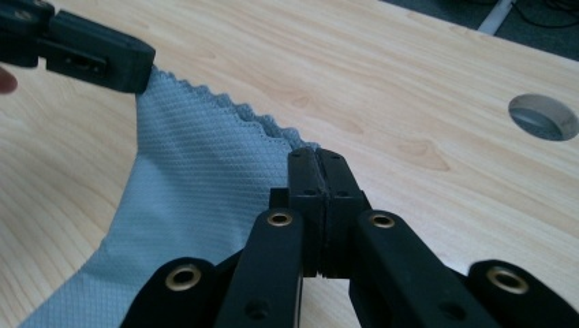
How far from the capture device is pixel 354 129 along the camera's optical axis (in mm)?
235

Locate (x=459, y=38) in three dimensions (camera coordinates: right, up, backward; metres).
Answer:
(0.168, 0.123, -0.291)

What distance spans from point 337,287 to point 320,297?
0.039 feet

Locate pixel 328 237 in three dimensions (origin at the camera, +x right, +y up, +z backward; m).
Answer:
(0.010, -0.020, -0.079)

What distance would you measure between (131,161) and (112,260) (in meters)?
0.078

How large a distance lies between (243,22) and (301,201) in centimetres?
29.7

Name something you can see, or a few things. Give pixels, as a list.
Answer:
- cloth (191, 190)

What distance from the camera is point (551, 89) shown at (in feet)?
0.818

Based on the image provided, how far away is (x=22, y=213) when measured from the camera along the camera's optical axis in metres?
0.208

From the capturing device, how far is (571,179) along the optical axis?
0.203 meters

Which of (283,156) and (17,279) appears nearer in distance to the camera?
(283,156)

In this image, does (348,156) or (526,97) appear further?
(526,97)

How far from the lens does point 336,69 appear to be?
27.4cm

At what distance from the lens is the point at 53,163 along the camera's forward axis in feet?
0.757

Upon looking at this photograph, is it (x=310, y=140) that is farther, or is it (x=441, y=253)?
(x=310, y=140)

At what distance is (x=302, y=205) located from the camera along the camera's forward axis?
78 millimetres

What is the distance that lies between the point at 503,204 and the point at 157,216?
0.722ft

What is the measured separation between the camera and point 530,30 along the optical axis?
1105 mm
